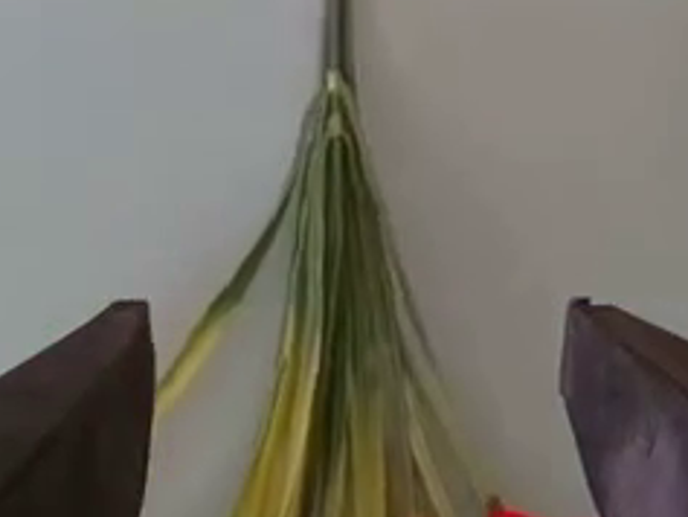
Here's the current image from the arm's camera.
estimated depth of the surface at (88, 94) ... 25 centimeters
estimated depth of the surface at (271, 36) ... 26 centimeters
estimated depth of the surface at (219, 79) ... 25 centimeters
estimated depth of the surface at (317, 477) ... 21 centimeters
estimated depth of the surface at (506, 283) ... 24 centimeters
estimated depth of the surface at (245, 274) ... 24 centimeters
